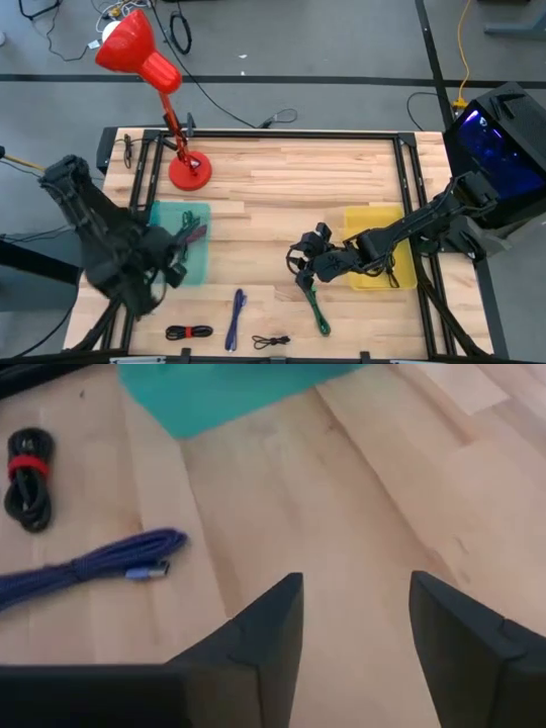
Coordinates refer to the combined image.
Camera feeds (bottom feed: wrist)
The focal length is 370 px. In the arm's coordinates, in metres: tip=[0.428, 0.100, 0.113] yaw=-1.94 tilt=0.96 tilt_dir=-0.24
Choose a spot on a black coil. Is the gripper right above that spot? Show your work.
Black coil: pixel (27, 492)
Spot straight below the gripper: (384, 676)
Gap right in the picture ≈ -0.284 m
Gap up in the picture ≈ 0.150 m
Picture right, in the arm's axes = (cos(yaw), sin(yaw)) = (cos(-1.94), sin(-1.94)) = (-0.361, -0.933)
Picture up, in the arm's axes = (-sin(yaw), cos(yaw)) = (0.933, -0.361)
Move = gap right · picture right + gap up · picture up = -0.284 · (-0.361, -0.933) + 0.150 · (0.933, -0.361) = (0.242, 0.211) m
Goal = tip + move = (0.428, 0.100) + (0.242, 0.211) = (0.670, 0.311) m
Length of the move = √(0.242² + 0.211²) = 0.321 m
Lined up (within 0.02 m)? 0.321 ≥ 0.02, so no
